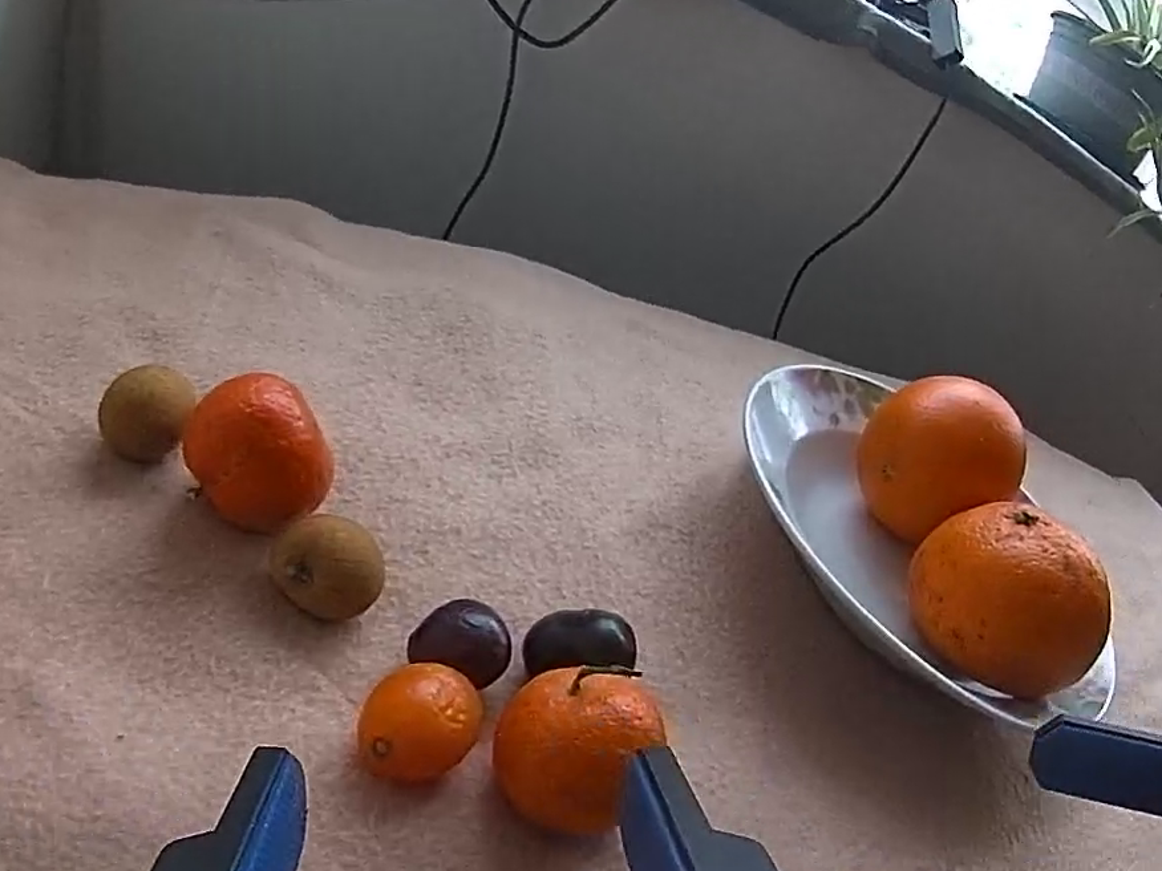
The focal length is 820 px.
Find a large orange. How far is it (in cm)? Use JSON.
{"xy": [940, 449], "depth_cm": 25.5}
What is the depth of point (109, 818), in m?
0.144
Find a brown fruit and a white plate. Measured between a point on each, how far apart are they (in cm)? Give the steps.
Brown fruit: at (328, 563), depth ≈ 18.9 cm
White plate: at (808, 413), depth ≈ 29.9 cm
Offset in the image plane ≈ 17.7 cm
Depth offset = 29.9 - 18.9 = 11.0 cm
Distance = sqrt(offset in the image plane^2 + depth offset^2) = sqrt(17.7^2 + 11.0^2) = 20.8 cm
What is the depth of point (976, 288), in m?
0.515
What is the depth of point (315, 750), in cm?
17.1
